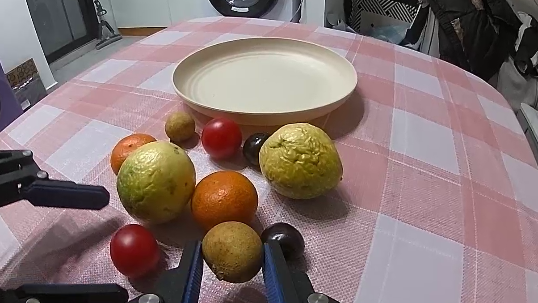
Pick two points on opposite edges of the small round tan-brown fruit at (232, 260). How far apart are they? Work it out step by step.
True size ≈ 2.7 cm
Edge pixels: (232, 221), (232, 283)
Size in pixels = 283 - 221 = 62 px
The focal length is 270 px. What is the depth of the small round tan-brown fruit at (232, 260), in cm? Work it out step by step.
Distance = focal length × true size / size in pixels = 270 × 2.7 / 62 = 11.8 cm
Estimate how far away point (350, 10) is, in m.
1.435
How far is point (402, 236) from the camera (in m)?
0.152
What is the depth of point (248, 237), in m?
0.112
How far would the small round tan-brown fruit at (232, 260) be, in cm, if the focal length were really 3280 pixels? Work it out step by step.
Distance = focal length × true size / size in pixels = 3280 × 2.7 / 62 = 142.8 cm
